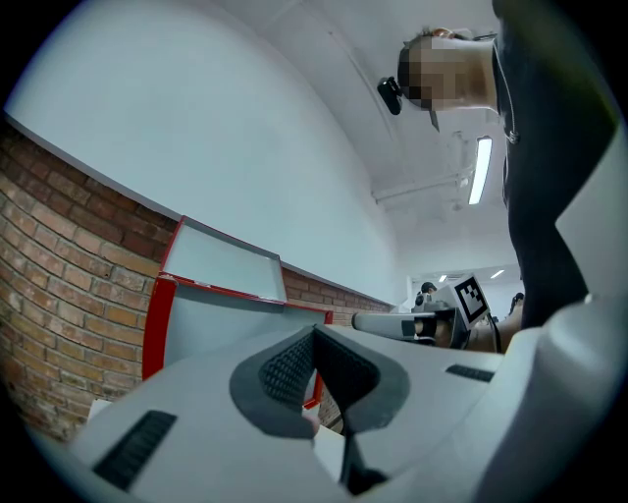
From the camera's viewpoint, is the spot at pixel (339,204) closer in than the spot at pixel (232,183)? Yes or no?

No

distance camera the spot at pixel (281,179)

65.0 cm

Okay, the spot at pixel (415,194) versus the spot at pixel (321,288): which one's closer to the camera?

The spot at pixel (321,288)

